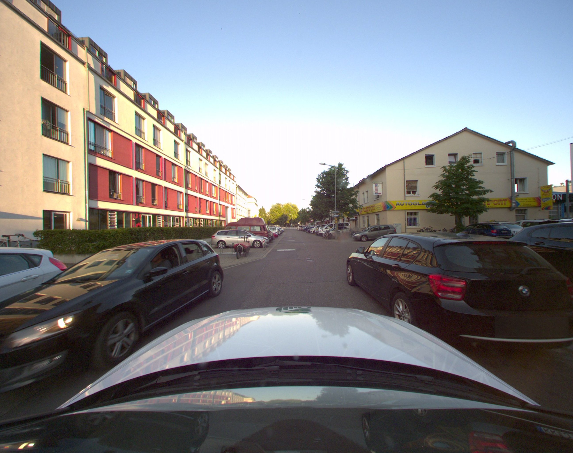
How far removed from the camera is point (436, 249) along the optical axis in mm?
2693

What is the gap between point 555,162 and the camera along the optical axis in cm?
2354

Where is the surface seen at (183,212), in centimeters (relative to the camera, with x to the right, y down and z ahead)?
(-1548, -176, 3095)

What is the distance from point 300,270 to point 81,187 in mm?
18510

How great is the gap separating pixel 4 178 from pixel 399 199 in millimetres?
30341

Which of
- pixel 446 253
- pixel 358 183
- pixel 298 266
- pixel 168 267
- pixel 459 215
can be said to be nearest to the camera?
pixel 446 253

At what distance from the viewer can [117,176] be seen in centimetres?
1986

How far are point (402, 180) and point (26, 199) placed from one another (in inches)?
1198

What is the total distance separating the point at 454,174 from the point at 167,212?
3165cm

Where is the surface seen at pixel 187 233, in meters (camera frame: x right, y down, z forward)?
(-8.75, 0.66, 18.19)

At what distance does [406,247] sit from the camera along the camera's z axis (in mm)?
3217

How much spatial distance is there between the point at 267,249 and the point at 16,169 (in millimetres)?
15066

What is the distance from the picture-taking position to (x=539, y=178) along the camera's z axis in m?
23.8

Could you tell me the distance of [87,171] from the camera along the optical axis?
16.5m

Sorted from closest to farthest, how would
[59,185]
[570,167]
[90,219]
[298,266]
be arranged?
1. [298,266]
2. [59,185]
3. [90,219]
4. [570,167]

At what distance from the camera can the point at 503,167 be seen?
78.3 ft

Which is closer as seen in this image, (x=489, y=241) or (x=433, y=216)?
(x=489, y=241)

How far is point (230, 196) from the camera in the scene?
2165 inches

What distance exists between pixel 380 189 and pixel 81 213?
27783 mm

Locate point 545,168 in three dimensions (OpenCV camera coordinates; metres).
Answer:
(28.35, -6.23, 23.83)

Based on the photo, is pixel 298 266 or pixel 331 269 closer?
pixel 331 269

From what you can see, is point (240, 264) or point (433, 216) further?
point (433, 216)

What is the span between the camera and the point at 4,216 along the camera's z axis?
11640 millimetres
